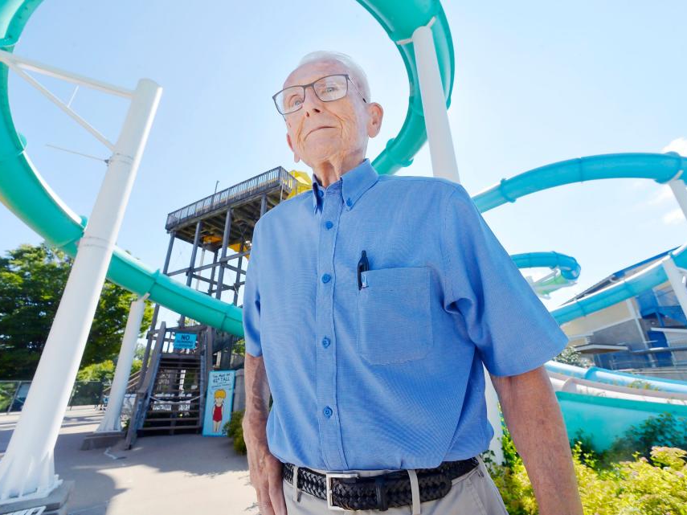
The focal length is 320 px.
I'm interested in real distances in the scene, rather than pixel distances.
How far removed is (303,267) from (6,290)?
2610 centimetres

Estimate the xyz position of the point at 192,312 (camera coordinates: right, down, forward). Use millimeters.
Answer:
(-3992, 1432, 8405)

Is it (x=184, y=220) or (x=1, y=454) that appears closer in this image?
(x=1, y=454)

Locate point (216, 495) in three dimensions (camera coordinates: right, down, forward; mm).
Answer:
(-1870, 3487, 4693)

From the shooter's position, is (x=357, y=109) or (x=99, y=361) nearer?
(x=357, y=109)

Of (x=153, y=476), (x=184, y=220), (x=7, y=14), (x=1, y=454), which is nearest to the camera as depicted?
(x=7, y=14)

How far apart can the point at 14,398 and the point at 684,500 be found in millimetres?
22468

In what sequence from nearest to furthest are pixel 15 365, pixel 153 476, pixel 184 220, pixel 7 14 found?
pixel 7 14 < pixel 153 476 < pixel 184 220 < pixel 15 365

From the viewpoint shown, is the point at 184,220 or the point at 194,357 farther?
the point at 184,220

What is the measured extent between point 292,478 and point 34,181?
6.67 metres

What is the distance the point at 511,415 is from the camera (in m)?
0.86

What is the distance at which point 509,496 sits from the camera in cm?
282

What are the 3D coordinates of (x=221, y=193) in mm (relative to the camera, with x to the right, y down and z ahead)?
(-5459, -2876, 14229)

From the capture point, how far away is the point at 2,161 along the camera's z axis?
4.65 m

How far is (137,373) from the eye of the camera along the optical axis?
611 inches

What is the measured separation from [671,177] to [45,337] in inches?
1102

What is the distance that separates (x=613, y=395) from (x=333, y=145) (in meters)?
6.99

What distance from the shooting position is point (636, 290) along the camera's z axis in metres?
11.5

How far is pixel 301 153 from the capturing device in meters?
1.32

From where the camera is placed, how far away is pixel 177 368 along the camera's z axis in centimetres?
1094

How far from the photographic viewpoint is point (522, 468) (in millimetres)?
3396

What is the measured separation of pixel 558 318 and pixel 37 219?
14427mm

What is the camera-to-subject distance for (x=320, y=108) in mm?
1250
